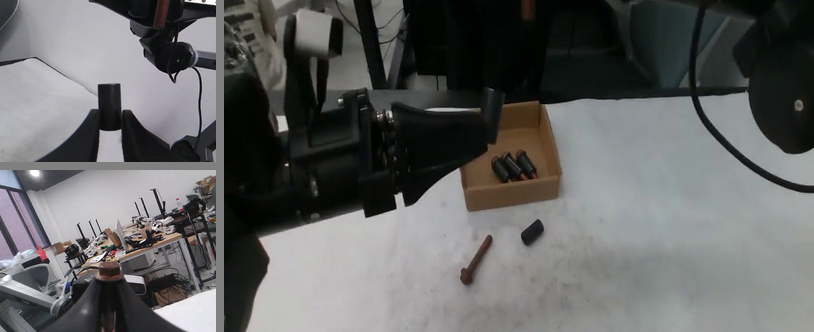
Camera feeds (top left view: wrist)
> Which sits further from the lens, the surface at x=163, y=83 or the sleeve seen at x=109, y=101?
the surface at x=163, y=83
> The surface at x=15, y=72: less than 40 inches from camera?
yes
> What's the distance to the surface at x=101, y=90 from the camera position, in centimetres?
11.4 centimetres
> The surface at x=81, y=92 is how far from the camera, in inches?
29.9 inches
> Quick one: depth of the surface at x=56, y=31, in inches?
30.5 inches
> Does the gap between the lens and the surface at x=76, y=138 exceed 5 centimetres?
yes
